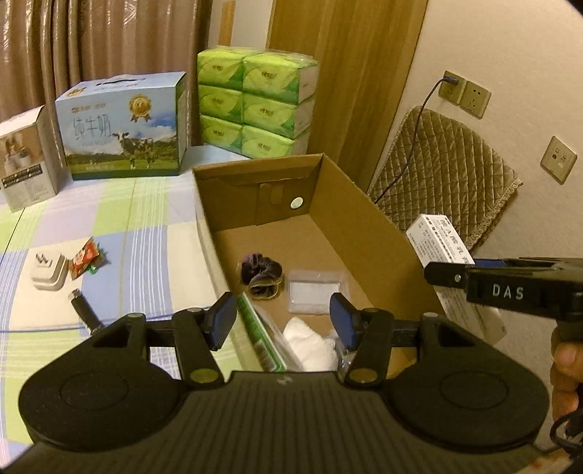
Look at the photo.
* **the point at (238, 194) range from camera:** 40.8 cm
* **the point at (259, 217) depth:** 45.8 cm
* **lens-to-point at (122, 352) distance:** 6.2 cm
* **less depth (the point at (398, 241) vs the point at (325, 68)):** the point at (398, 241)
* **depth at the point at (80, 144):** 42.9 cm
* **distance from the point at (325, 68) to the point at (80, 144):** 62.1 cm
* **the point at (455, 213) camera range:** 64.0 cm
